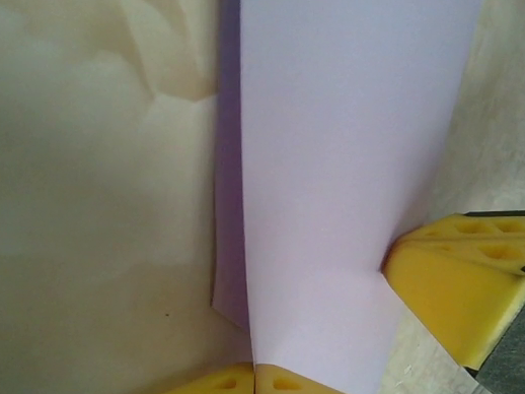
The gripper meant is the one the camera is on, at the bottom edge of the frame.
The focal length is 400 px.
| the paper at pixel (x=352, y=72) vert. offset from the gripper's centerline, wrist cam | Up: 0.066 metres |
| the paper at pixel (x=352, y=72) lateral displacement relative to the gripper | Right: 0.023 metres |
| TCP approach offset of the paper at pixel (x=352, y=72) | 0.032 metres |
